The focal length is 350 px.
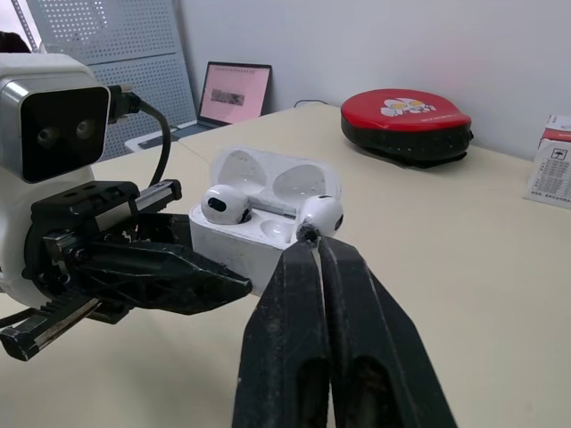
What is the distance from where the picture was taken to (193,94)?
1.351 metres

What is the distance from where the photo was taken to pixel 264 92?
1002mm

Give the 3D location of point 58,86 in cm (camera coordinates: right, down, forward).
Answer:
(-8.7, -4.9, 13.1)

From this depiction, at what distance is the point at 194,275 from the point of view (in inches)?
4.86

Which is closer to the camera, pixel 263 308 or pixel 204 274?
pixel 263 308

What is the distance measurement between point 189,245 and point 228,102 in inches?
39.47

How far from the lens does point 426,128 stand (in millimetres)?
505

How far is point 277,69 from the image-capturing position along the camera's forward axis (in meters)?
0.951

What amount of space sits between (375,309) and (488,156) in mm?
590

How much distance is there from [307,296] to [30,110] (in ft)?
0.403

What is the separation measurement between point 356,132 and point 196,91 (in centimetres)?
95.9

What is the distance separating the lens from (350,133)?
597 millimetres

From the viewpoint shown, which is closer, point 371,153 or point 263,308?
point 263,308

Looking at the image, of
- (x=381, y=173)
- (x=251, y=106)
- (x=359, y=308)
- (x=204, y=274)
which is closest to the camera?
(x=359, y=308)

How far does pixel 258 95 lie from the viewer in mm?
1018

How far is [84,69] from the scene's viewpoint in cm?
14.6

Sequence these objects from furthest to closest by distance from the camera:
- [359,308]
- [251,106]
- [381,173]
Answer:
[251,106], [381,173], [359,308]

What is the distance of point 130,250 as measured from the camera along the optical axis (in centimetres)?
13.6

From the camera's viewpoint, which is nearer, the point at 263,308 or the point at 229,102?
the point at 263,308

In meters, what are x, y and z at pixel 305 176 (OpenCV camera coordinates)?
(0.007, -0.015, 0.136)

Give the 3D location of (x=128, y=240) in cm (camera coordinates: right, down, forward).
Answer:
(-7.8, 1.3, 16.9)

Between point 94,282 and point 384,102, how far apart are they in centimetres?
57.4

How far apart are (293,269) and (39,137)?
0.117 meters
